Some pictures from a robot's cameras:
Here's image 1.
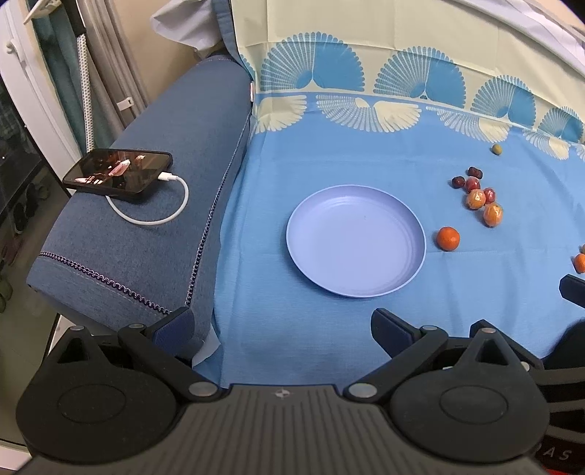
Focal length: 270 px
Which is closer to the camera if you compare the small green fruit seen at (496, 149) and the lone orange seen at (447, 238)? lone orange
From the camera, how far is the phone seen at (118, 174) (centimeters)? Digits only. 27.4
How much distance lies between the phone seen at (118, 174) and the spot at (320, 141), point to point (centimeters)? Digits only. 41.6
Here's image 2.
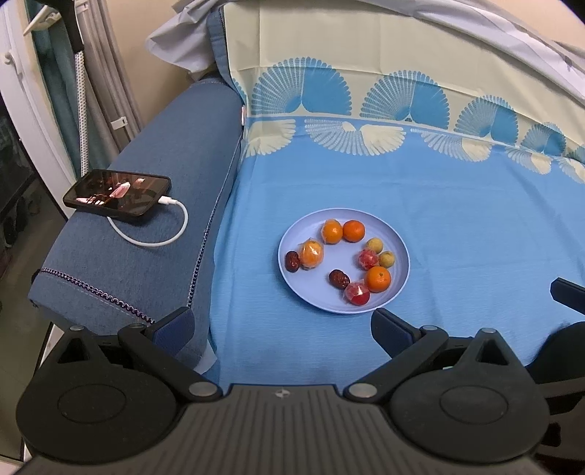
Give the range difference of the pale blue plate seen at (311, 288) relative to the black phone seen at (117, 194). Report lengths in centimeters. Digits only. 9.2
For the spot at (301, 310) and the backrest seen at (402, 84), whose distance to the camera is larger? backrest seen at (402, 84)
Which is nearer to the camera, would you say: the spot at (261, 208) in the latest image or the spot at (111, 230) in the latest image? spot at (111, 230) in the latest image
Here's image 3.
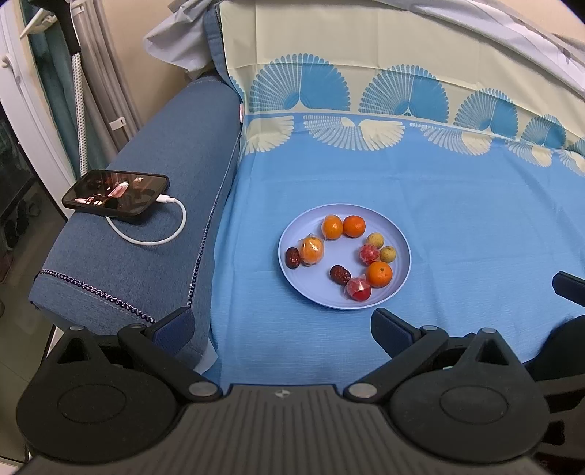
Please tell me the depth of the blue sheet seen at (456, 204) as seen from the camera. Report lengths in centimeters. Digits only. 46.6
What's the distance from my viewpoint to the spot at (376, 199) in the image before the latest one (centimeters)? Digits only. 50.8
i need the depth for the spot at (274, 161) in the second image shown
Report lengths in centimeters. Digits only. 61.1
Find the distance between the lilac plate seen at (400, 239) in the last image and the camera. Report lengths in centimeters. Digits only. 40.0
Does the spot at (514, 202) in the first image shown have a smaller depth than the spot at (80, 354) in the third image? no
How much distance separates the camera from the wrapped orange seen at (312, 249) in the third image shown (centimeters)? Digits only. 38.4
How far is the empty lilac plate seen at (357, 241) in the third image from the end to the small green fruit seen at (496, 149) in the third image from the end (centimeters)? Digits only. 46.6
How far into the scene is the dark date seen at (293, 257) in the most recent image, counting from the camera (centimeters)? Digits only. 39.3
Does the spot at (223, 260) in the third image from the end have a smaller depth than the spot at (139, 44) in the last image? yes
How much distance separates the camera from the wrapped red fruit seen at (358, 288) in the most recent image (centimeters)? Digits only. 34.7
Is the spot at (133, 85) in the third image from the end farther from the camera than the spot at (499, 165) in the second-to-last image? yes
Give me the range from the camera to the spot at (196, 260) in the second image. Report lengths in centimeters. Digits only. 36.9
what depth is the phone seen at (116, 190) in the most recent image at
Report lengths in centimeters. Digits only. 29.7
